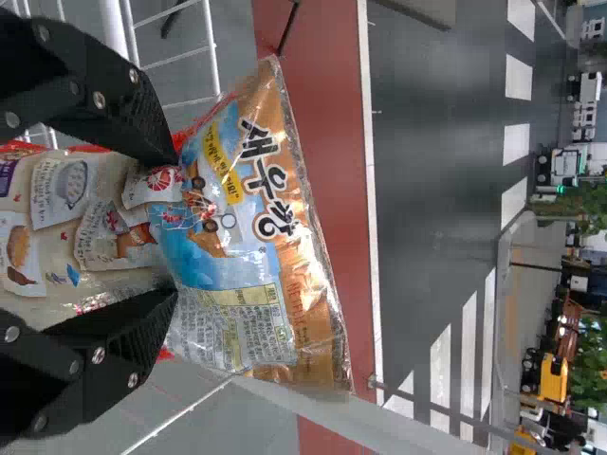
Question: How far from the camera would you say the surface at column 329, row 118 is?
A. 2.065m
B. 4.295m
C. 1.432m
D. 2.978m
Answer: A

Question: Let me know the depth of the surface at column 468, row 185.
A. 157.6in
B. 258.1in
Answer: A

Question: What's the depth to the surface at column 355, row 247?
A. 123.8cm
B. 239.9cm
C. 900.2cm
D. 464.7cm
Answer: B

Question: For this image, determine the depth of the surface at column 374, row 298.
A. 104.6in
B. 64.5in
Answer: A

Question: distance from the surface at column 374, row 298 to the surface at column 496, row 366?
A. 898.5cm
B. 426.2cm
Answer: B

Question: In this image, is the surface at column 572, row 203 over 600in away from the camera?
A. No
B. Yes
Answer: A

